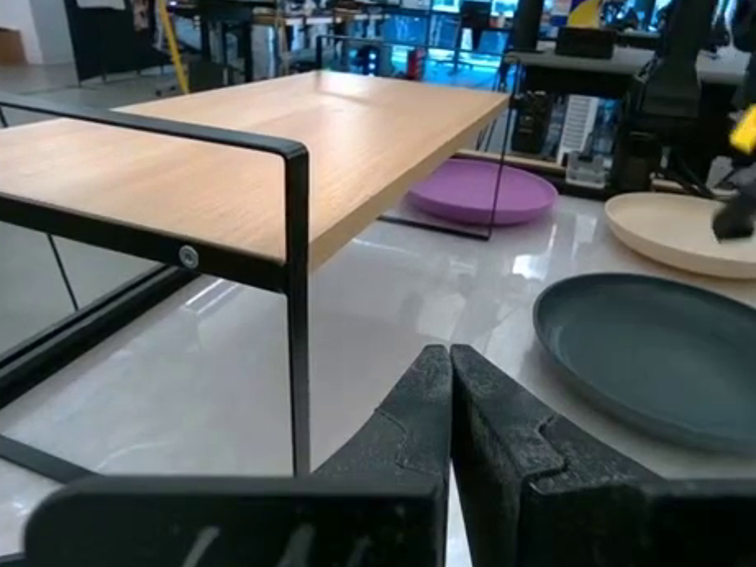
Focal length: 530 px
How far left or right should I steer the arm to line up with the dark grey plate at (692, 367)? Roughly is fine.
The left/right displacement of the dark grey plate relative to the tool tip is 20 centimeters to the right.

Distance the end effector must still advance to come level with the dark grey plate? Roughly is fine.
To be level with the dark grey plate, the gripper must still advance 24 centimeters.

